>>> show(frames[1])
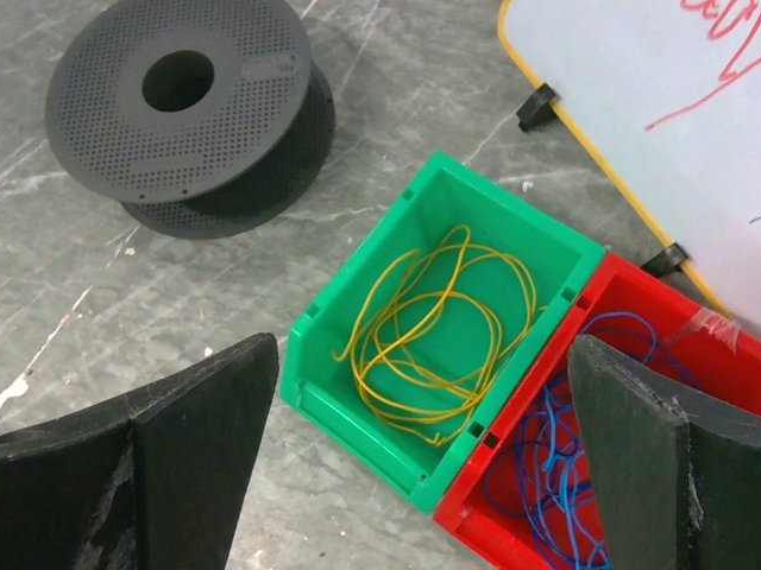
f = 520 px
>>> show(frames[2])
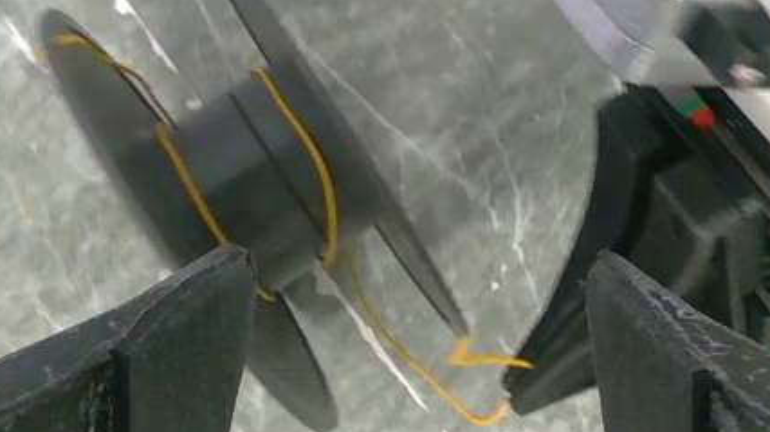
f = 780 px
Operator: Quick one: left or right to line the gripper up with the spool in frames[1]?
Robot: Left
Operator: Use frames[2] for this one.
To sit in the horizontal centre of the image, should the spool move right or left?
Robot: Right
